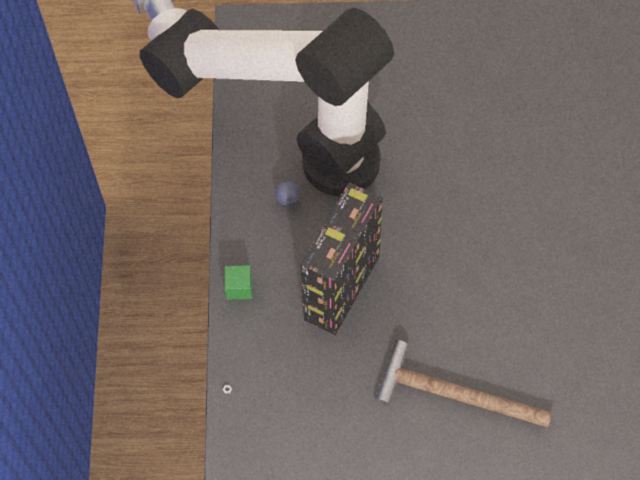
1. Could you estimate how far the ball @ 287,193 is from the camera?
roughly 2.37 m
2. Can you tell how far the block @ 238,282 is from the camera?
roughly 2.29 m
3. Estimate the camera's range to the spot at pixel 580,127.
roughly 2.47 m
